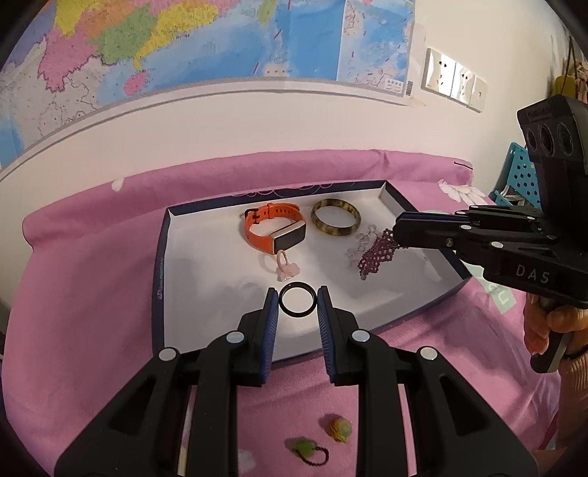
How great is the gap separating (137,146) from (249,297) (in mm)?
259

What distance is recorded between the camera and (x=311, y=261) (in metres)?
0.229

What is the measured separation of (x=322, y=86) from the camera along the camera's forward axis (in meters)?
0.270

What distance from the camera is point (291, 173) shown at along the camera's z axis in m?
0.328

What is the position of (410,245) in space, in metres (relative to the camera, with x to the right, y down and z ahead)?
(0.075, 0.006, 0.135)

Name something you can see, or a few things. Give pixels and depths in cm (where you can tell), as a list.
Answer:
- pink cloth (92,294)
- mottled bangle (335,217)
- white tray (159,279): 16.8 cm
- small pink ring charm (285,265)
- thin black ring (298,303)
- green hair tie (307,448)

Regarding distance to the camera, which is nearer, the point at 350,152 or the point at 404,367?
the point at 404,367

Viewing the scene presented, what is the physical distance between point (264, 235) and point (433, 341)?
20.9 cm

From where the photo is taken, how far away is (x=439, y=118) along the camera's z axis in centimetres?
35.6

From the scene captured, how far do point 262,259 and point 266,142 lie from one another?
18.3 centimetres

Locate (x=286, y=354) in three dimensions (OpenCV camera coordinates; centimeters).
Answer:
(-0.8, 9.2, 15.9)

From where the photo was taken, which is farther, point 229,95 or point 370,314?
point 229,95

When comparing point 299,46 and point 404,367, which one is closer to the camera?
point 404,367

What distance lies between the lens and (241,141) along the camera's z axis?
29.6 centimetres

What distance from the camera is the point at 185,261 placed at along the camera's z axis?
0.211 m

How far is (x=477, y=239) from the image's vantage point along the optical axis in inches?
3.65

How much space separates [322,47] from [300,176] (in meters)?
0.202

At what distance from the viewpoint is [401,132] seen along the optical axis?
36.0 cm
